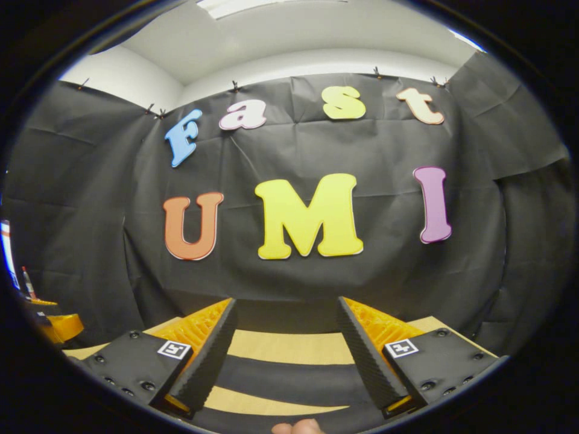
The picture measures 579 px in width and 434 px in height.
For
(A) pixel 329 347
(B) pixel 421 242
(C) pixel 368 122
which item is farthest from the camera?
(C) pixel 368 122

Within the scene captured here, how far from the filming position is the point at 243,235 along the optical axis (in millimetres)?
688

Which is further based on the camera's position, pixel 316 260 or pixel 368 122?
pixel 368 122

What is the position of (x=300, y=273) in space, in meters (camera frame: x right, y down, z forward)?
(0.036, 0.215, 0.624)

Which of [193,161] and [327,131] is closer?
[327,131]

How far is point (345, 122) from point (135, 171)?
104.3 cm

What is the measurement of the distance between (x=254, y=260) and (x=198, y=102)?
1.026 meters

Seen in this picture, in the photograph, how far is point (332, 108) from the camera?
2.332 ft

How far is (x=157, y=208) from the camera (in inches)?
30.19

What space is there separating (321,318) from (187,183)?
32.97 inches

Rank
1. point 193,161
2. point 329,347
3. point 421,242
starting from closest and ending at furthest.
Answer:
1. point 329,347
2. point 421,242
3. point 193,161

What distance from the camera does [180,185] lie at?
30.20 inches

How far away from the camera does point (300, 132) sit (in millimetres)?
720

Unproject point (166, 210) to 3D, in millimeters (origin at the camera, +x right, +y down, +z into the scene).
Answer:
(-562, -37, 751)

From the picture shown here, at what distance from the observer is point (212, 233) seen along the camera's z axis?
71.2 cm

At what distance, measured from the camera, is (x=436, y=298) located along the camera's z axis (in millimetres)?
549

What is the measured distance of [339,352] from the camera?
0.458 meters

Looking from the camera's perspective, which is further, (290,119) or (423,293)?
(290,119)

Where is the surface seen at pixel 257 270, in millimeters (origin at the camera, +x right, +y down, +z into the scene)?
(-112, 215, 653)

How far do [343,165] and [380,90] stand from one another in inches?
22.54

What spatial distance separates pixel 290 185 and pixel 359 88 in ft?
2.241

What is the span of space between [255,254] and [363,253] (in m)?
0.374

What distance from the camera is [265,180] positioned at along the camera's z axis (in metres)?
0.702
